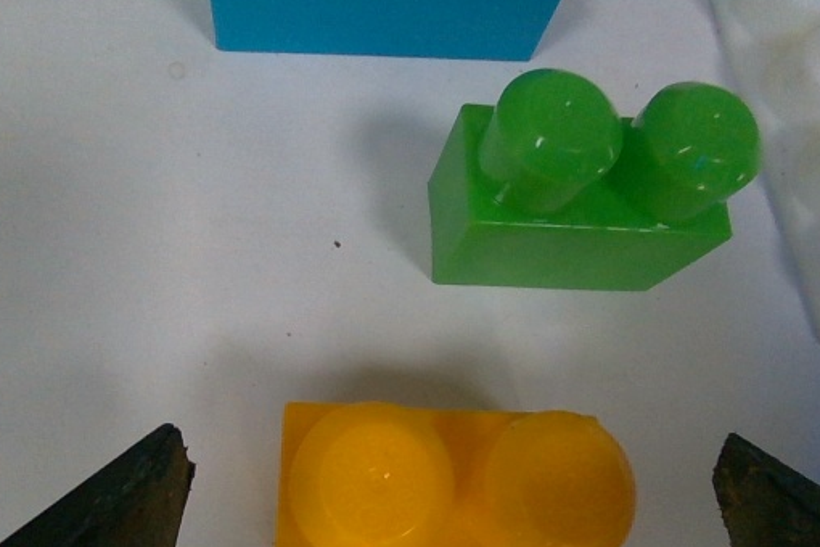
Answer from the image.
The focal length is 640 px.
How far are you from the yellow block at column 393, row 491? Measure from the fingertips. ~1.2 cm.
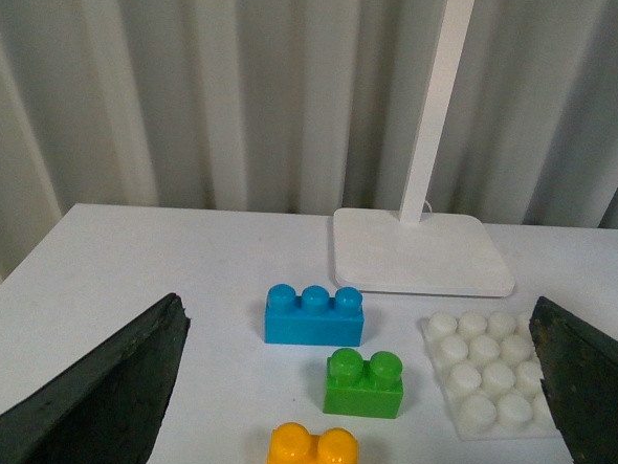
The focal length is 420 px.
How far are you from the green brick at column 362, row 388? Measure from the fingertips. ~26.7 cm.
